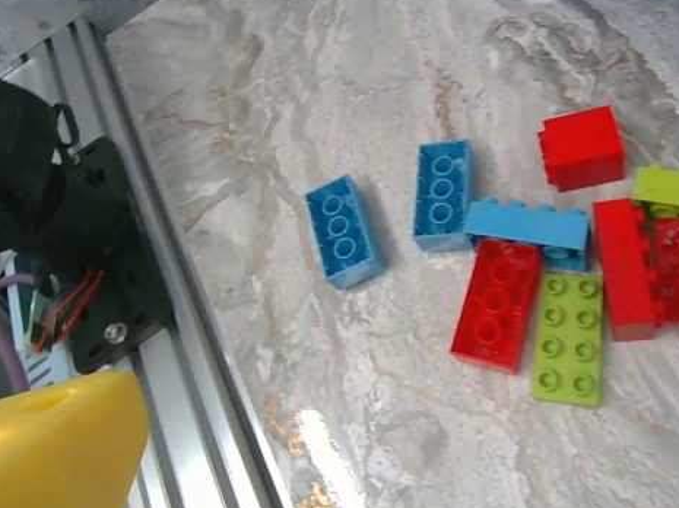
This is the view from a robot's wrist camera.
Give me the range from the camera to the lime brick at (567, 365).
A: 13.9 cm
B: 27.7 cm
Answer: B
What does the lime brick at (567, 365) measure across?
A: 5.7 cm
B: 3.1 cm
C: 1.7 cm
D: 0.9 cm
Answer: B
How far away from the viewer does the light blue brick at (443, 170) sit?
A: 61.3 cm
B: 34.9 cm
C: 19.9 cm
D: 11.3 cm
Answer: B
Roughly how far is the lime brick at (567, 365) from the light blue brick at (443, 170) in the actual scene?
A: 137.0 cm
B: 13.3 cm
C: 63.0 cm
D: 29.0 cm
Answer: B
